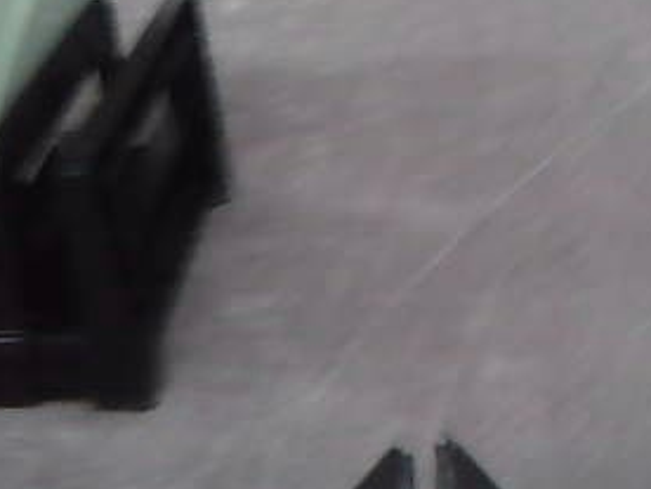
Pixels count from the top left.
### I need the actual distance from point <423, 152> to point <642, 15>, not the on-screen one.
My estimate is 16.5 centimeters.

### closer one? point <248, 405> / point <508, 183>
Point <248, 405> is nearer.

### How far is point <642, 15> from me, looking through this camera?
The depth is 50.1 centimeters.

